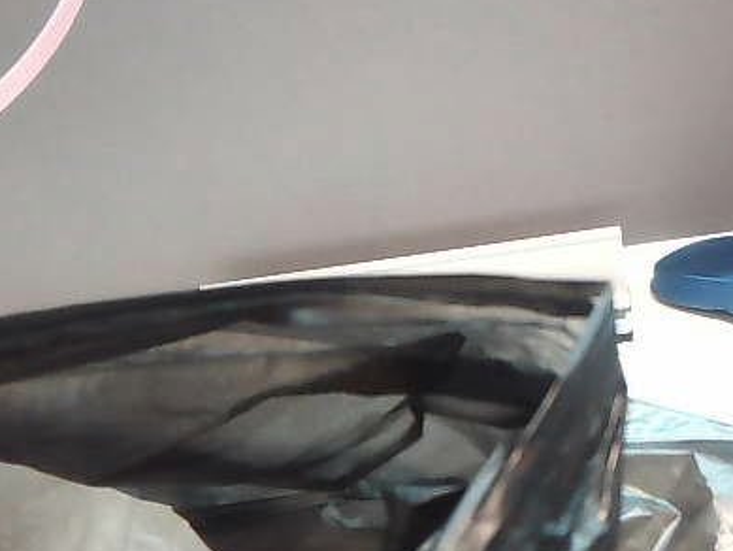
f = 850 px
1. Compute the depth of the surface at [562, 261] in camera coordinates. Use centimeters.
approx. 68.8 centimeters
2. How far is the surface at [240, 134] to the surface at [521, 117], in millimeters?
approx. 239 millimeters
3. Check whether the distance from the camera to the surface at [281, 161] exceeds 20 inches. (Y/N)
Y
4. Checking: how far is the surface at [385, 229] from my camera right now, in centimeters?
approx. 75.9 centimeters
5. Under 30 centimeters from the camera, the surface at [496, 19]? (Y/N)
N
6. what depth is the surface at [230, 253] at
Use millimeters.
approx. 804 millimeters
